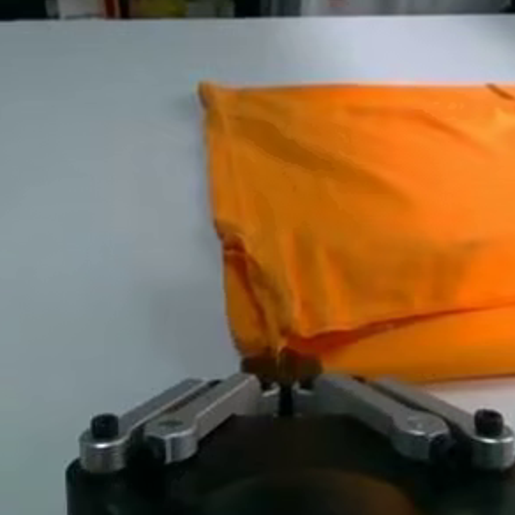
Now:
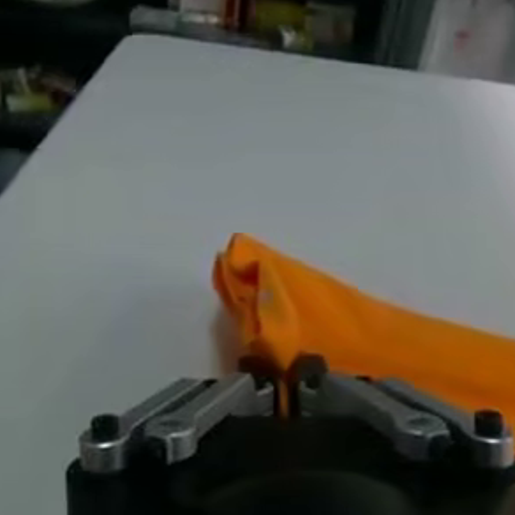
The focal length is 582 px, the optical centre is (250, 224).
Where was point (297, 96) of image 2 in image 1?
[130, 53]
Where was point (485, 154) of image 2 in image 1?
[308, 74]
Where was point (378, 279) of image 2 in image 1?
[187, 186]
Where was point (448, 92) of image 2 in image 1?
[280, 30]
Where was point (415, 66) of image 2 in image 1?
hidden
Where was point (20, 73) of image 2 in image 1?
out of view
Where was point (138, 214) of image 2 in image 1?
out of view
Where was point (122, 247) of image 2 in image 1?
out of view
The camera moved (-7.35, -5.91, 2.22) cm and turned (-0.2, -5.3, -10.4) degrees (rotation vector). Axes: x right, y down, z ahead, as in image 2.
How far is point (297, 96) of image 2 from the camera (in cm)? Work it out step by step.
In image 1: (130, 53)
Lens distortion: small
Corrected for the turn = (130, 53) rotated by (0.2, 5.3, 10.4) degrees = (217, 39)
Parallax in x = 217 - 297 = -80 px
Pixels from centre = 217 - 250 = -33 px
Depth = (focal length · move right - pixels from centre · move ahead) / parallax = (582 · (-7.35) - (-33) · 2.22) / (-80) = (-4277.7 - (-73.26)) / (-80) = -4204.44 / (-80) = 52.6 cm
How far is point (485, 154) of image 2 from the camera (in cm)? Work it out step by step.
In image 1: (308, 74)
Lens distortion: small
Corrected for the turn = (308, 74) rotated by (0.2, 5.3, 10.4) degrees = (390, 88)
Parallax in x = 390 - 485 = -95 px
Pixels from centre = 390 - 250 = 140 px
Depth = (focal length · move right - pixels from centre · move ahead) / parallax = (582 · (-7.35) - 140 · 2.22) / (-95) = (-4277.7 - 310.8) / (-95) = -4588.5 / (-95) = 48.3 cm
